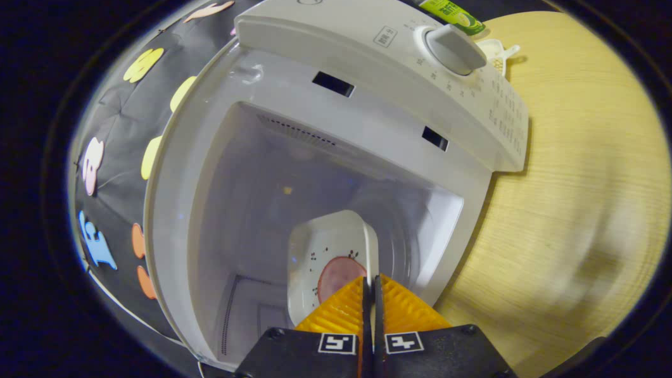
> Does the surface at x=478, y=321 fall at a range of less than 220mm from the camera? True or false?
true
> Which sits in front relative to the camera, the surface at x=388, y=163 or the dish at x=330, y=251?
surface at x=388, y=163
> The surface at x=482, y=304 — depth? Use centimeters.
11.3
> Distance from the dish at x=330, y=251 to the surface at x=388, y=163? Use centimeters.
11.0
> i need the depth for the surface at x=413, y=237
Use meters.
0.178
